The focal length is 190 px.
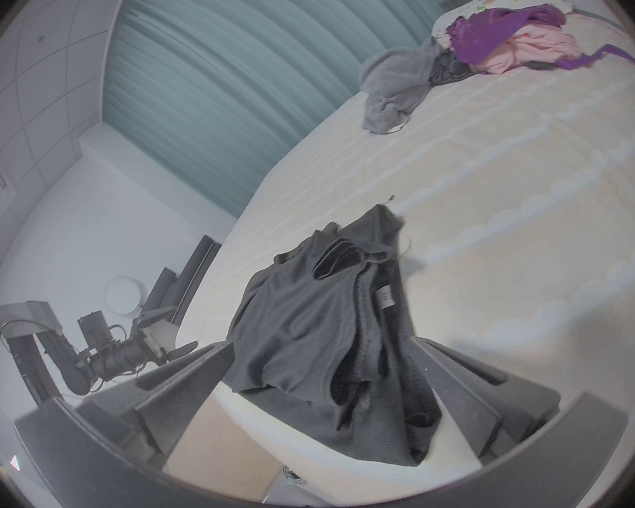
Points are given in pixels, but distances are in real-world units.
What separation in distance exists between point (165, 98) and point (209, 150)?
758 millimetres

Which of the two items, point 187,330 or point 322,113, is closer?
point 187,330

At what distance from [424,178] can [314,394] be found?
23.5 cm

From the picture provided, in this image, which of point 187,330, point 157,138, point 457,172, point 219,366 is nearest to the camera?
point 219,366

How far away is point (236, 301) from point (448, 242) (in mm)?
415

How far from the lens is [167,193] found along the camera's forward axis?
6.644 ft

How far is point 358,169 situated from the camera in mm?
320

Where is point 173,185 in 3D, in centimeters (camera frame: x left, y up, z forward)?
(192.9, 89.9, 208.7)

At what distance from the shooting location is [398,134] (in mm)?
284

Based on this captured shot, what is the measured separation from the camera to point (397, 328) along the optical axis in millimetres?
129

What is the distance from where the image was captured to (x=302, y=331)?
0.169 meters

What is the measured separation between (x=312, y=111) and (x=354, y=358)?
1.697 m

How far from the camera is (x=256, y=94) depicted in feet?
4.061

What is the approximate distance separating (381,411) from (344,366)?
4.1 cm

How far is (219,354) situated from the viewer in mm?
77

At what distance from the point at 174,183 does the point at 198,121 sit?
104.9 centimetres

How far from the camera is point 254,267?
43.6cm

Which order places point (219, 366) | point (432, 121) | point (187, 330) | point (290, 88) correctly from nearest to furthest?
point (219, 366), point (432, 121), point (187, 330), point (290, 88)

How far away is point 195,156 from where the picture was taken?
5.997 ft

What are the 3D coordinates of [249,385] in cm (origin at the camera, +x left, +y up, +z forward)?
(7.2, -14.2, 17.5)

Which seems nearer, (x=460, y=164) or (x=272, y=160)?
(x=460, y=164)

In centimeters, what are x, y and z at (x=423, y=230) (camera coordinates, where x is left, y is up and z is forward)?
(-9.8, 2.2, 16.2)

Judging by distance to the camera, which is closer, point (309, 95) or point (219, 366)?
point (219, 366)
